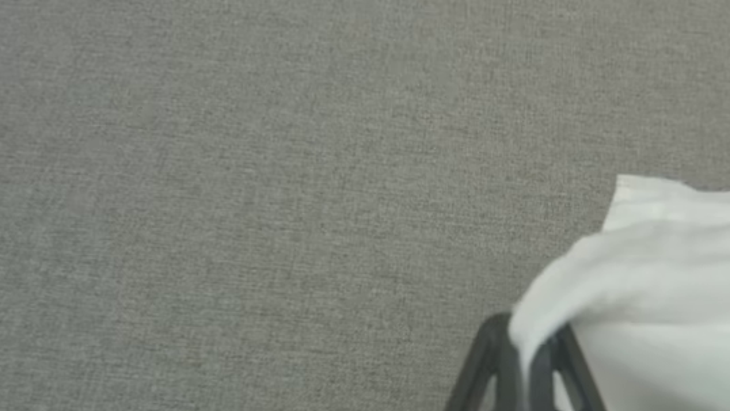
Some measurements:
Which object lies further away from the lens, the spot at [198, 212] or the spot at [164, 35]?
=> spot at [164, 35]
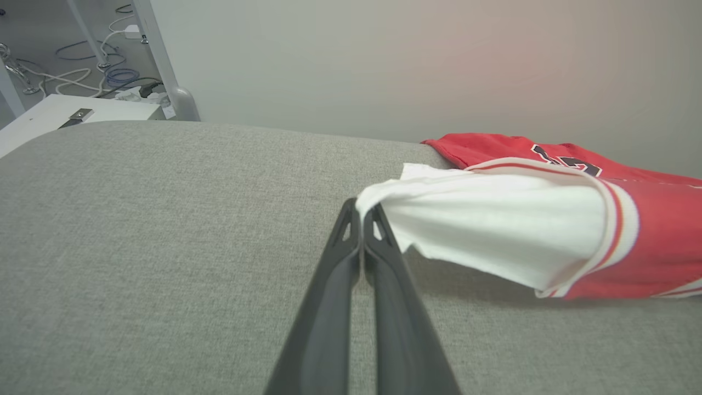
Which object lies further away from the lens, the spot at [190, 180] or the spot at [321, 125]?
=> spot at [321, 125]
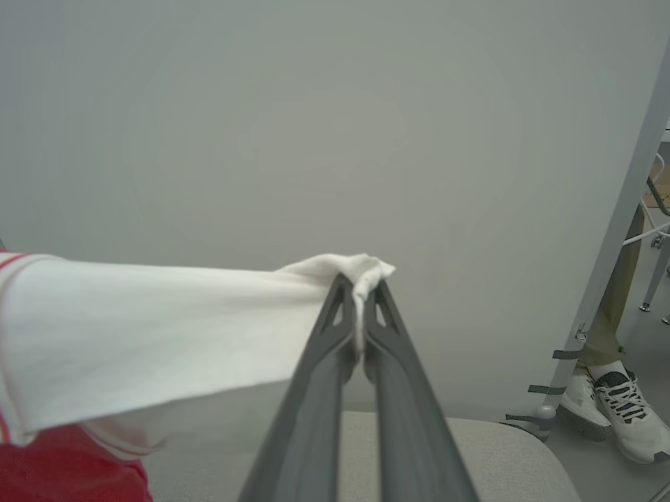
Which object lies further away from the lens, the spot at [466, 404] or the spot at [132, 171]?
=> spot at [466, 404]
